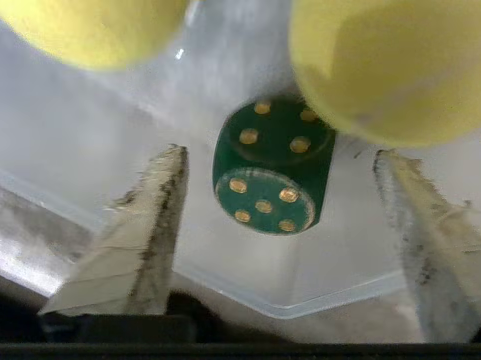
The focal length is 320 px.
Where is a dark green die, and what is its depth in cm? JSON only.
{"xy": [275, 144], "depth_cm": 14.3}
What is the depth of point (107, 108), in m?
0.219
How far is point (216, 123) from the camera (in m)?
0.198
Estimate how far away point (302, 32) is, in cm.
10.2
